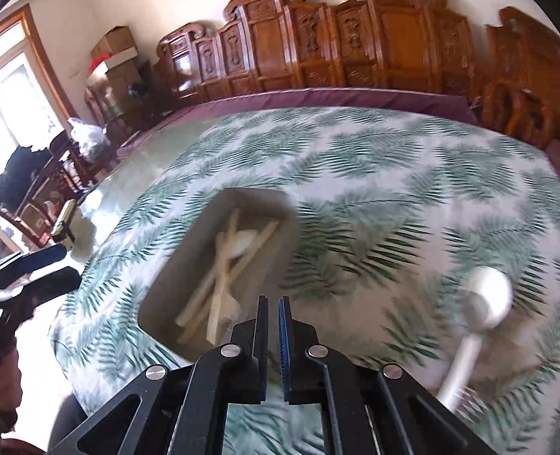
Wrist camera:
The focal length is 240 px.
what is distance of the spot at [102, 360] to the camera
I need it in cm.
About 22.8 cm.
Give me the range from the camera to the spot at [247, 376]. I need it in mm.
About 65 mm.
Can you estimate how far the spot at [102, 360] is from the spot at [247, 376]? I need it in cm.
About 32.1 cm.
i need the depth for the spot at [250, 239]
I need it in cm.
About 30.3 cm.
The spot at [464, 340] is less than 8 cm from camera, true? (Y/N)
N.
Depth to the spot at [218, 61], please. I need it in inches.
About 48.0 in.
